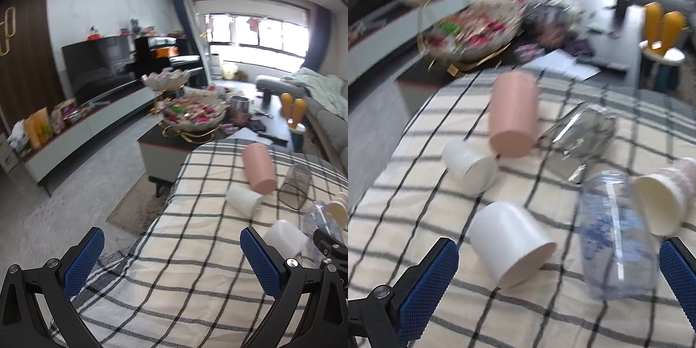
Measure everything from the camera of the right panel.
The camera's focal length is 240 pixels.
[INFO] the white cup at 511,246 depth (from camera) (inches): 7.7
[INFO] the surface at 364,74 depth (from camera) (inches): 49.5
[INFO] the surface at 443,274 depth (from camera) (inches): 3.8
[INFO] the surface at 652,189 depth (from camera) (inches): 8.9
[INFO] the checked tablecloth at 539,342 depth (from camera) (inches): 7.7
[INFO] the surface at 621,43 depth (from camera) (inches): 29.7
